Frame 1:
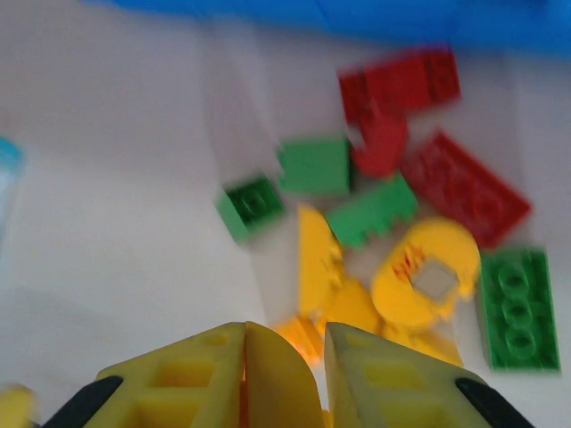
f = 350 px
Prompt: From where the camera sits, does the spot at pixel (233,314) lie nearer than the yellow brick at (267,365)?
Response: Nope

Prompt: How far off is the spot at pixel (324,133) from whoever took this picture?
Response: 23.1 centimeters

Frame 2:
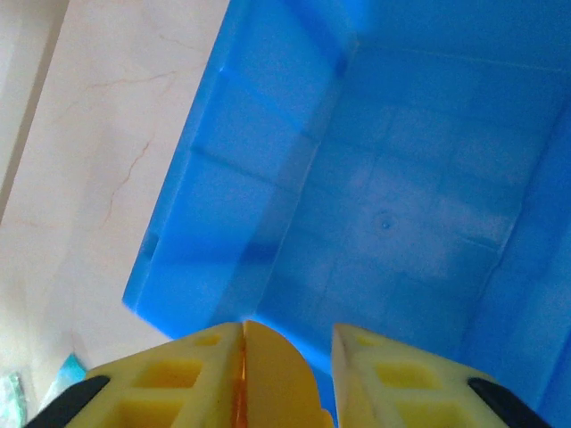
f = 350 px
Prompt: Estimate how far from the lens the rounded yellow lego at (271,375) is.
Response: 8.3 centimeters

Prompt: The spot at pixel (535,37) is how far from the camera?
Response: 16.8 centimeters

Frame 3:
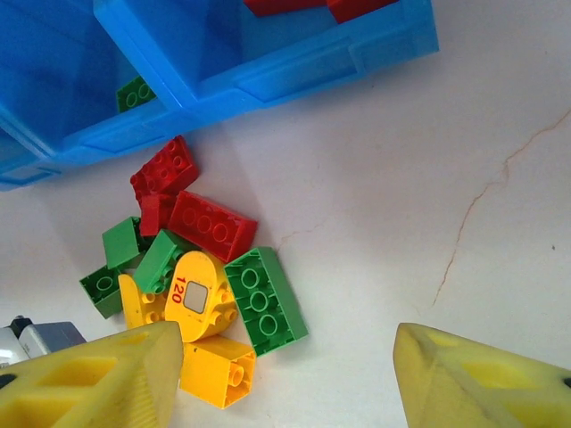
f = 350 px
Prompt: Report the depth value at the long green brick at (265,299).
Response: 22.4 centimeters

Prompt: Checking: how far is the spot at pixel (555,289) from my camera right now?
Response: 17.1 centimeters

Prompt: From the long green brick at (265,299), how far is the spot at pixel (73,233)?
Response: 25.4 centimeters

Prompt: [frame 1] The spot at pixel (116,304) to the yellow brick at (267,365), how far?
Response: 25.0 centimeters

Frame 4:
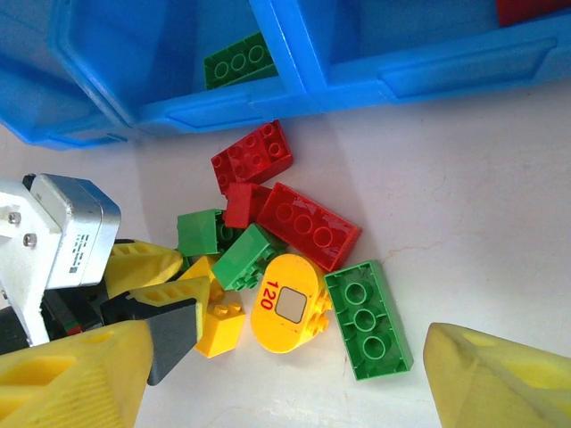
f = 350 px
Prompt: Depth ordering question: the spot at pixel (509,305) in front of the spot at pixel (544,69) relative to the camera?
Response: Nope

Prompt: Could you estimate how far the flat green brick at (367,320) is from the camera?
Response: 21.1 centimeters

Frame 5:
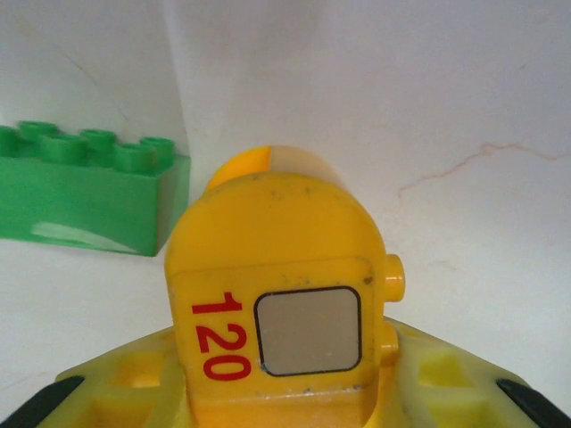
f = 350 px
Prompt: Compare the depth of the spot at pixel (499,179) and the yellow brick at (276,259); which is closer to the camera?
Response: The yellow brick at (276,259)

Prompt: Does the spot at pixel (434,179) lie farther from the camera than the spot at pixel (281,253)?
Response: Yep

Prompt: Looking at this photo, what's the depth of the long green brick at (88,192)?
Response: 7.5 centimeters

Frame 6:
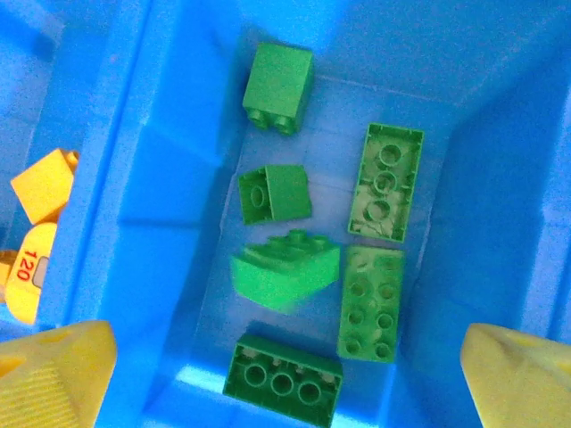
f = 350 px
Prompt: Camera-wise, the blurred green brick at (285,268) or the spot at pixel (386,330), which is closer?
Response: The blurred green brick at (285,268)

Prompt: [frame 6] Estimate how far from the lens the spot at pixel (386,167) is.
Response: 19.6 centimeters

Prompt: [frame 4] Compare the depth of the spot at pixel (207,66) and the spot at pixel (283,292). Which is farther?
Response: The spot at pixel (207,66)

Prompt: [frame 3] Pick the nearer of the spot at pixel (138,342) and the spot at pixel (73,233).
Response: The spot at pixel (138,342)

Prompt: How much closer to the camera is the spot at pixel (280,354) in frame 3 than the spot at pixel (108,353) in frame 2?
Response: 7.9 centimeters

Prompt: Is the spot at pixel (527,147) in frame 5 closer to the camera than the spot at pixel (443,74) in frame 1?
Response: Yep

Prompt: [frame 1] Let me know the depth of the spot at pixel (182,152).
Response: 26.5 centimeters

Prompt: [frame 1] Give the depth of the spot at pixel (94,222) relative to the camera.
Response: 29.3 centimeters

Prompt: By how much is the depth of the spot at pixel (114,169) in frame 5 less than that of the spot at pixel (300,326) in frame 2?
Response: 16.0 centimeters

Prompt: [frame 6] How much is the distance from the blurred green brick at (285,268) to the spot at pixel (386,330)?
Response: 8.0 centimeters

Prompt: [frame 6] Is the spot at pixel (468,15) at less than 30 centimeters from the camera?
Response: Yep

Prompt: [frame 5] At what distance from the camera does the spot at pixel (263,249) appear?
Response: 6.5 centimeters

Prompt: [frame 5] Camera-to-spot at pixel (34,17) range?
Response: 9.2 centimeters

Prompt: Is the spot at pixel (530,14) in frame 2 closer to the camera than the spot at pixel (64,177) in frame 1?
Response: Yep

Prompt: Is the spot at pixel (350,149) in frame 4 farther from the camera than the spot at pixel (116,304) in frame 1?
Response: Nope

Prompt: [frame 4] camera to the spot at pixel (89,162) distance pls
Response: 38.1 centimeters

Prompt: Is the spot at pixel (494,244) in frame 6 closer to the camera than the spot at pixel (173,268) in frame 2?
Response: Yep

